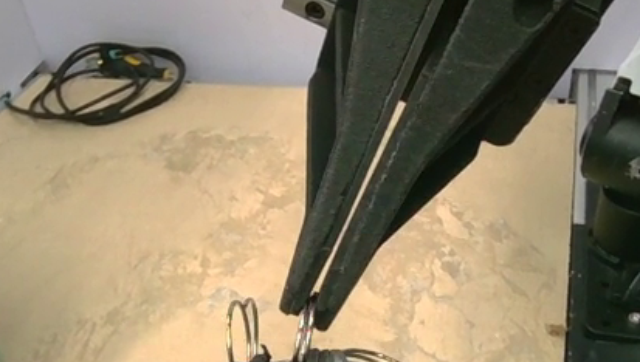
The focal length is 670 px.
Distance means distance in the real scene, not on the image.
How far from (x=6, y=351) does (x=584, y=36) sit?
529 millimetres

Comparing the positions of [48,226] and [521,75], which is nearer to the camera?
[521,75]

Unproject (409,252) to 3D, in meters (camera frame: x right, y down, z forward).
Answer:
(0.079, 0.064, 0.581)

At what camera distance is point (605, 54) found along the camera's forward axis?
30.03 inches

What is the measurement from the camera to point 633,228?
49.2cm

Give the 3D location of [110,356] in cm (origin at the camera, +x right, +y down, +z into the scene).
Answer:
(-16.8, 14.2, 52.6)

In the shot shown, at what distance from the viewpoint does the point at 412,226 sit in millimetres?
608

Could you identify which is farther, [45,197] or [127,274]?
[45,197]

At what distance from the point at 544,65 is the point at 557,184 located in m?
0.49

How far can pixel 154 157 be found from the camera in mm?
750

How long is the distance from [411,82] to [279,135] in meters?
0.62

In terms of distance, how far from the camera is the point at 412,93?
0.14 m

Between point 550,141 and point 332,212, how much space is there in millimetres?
598

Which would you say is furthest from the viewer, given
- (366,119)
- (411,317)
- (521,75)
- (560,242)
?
(560,242)

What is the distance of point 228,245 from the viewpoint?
0.62m

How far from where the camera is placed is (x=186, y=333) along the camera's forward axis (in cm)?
53.7

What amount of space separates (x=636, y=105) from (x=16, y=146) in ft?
2.21

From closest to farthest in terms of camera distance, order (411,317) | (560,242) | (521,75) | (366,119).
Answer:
(366,119), (521,75), (411,317), (560,242)

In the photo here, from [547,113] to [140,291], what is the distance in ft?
1.52

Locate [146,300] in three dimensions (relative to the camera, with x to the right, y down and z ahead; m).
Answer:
(-0.150, 0.104, 0.571)

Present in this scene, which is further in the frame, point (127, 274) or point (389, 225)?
point (127, 274)

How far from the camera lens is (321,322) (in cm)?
14.7

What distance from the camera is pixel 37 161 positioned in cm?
77.0
